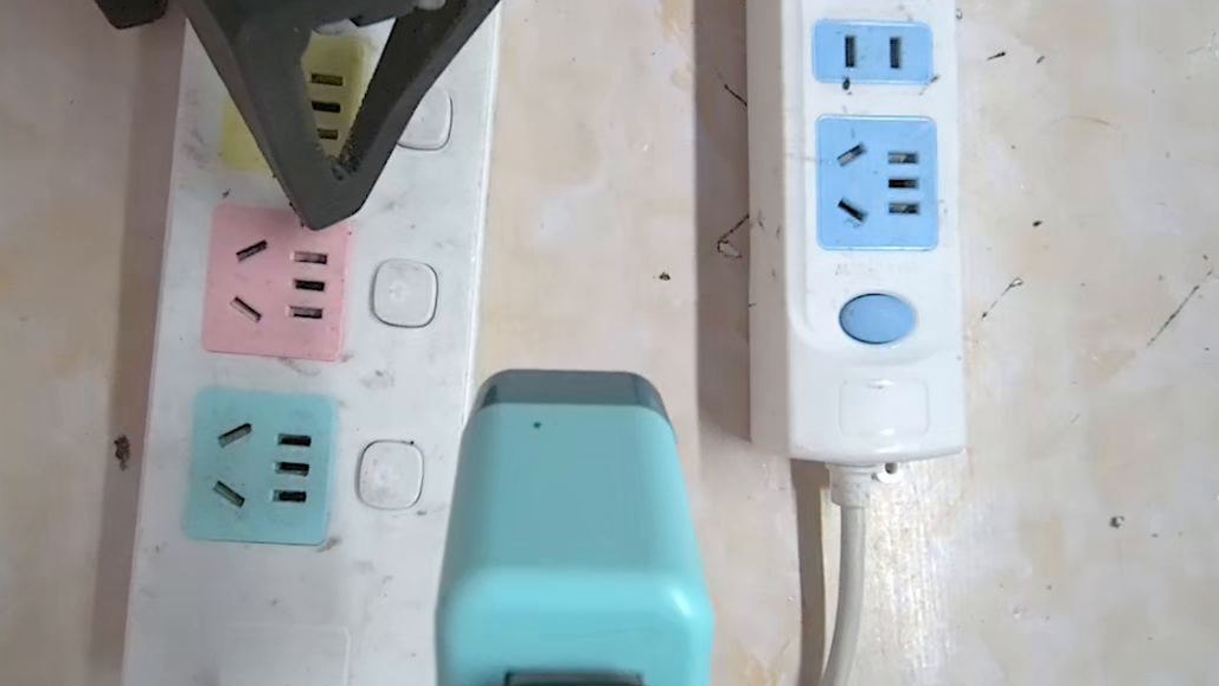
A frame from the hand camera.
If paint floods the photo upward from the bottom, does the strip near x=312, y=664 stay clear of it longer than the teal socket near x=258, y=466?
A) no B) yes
A
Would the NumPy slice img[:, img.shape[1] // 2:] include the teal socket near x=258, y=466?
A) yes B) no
B
